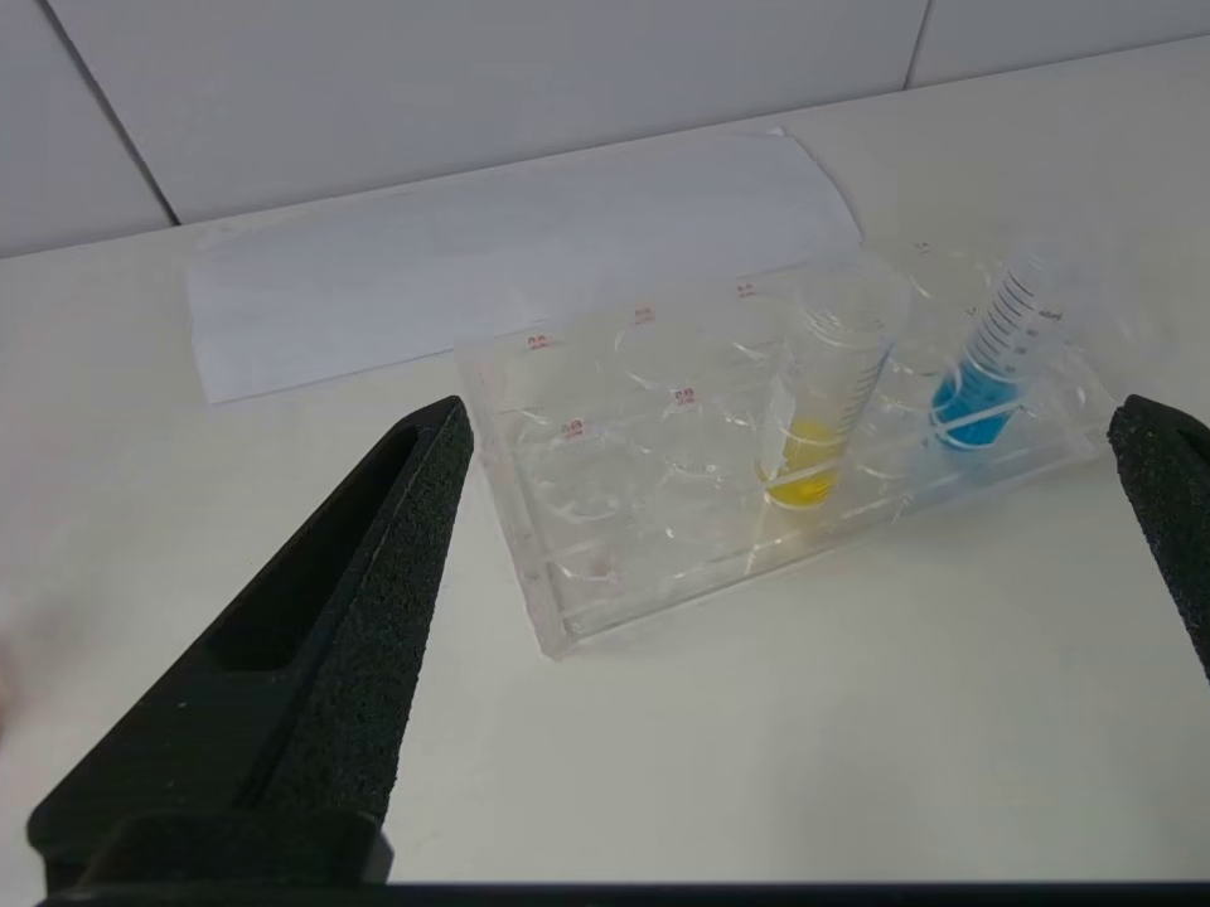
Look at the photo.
Which way should the blue-liquid tube be pushed to move it toward the middle of the photo, right or left?
Left.
If the image is split into two equal columns numbered 0 and 1 from the right, which holds the blue-liquid tube, column 0 or column 1?
Column 0.
